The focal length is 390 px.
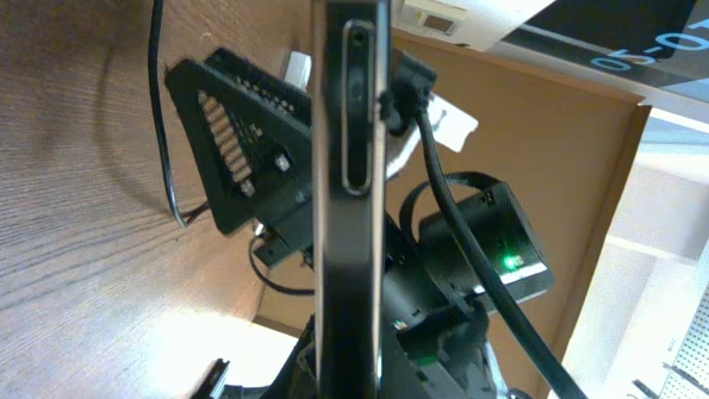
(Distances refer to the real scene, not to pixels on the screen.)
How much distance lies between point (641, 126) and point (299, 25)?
856 mm

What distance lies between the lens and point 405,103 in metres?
0.21

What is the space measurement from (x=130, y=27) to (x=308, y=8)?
43.3 centimetres

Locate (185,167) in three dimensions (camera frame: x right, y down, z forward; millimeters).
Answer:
(-140, -27, 321)

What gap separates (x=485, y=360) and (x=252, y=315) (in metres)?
0.74

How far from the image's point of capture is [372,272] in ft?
0.20

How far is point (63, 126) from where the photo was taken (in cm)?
18.0

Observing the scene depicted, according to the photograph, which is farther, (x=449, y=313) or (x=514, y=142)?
(x=514, y=142)

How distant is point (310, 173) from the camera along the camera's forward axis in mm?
181

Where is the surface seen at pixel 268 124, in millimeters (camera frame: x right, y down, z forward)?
(-39, -35, 178)

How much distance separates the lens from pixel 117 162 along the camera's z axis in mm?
228

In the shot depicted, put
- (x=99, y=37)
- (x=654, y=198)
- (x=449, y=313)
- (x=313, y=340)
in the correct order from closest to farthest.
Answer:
1. (x=313, y=340)
2. (x=99, y=37)
3. (x=449, y=313)
4. (x=654, y=198)

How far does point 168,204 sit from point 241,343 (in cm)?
65.7

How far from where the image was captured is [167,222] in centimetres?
31.7

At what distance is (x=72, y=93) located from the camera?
0.587 feet

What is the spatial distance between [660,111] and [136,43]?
4.039ft

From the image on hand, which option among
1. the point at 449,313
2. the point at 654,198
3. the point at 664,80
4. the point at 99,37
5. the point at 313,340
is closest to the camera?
the point at 313,340

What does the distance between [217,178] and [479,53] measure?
2.947ft

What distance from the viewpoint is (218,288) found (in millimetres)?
544

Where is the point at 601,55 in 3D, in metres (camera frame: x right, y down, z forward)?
(0.561, -0.328, 0.864)

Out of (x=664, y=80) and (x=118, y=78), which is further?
(x=664, y=80)

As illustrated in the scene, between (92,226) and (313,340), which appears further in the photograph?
(92,226)

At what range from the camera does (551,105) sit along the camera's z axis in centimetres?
93.5
